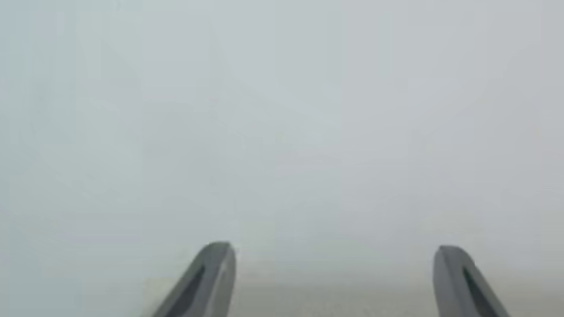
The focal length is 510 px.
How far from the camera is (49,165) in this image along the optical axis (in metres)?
0.59

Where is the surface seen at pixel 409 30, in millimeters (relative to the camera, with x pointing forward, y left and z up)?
(507, -124, 124)

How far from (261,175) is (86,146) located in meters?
0.19

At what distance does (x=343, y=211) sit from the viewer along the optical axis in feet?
1.95

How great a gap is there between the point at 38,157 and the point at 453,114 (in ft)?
1.47

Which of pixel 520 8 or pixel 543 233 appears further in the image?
pixel 543 233

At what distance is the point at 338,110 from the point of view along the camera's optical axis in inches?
21.47

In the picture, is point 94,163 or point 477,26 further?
point 94,163

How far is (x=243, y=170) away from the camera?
0.58m

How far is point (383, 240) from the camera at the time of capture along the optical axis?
23.96 inches

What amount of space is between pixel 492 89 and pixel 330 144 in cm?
17.9

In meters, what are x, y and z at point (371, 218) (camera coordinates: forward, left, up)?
(0.597, -0.105, -0.071)

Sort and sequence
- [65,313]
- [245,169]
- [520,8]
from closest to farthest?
[520,8]
[245,169]
[65,313]

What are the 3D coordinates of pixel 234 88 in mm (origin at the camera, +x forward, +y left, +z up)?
(544, 48, 70)

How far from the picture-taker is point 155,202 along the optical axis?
60.4cm

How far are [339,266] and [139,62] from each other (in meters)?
0.32

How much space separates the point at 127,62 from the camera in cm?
54.0

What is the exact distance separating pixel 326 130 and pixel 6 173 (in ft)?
1.17

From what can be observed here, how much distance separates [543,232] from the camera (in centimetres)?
58.5

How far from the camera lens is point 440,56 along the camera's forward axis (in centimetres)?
51.4

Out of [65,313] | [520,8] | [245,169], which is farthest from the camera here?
[65,313]

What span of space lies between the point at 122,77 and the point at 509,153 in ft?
1.37
